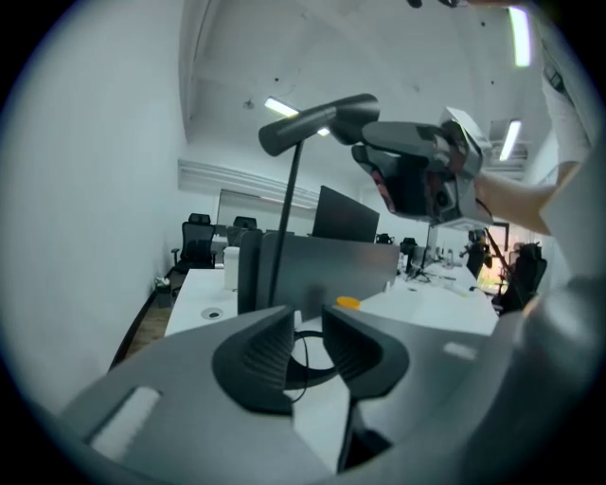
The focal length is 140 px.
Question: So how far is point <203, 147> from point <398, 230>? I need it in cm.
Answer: 541.7 cm

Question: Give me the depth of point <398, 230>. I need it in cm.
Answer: 388.7 cm

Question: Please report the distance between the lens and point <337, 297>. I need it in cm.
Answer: 45.9 cm

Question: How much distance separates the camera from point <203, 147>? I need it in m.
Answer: 2.249 m

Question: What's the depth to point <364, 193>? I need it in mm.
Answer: 4743 mm

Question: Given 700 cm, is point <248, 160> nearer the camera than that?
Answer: Yes

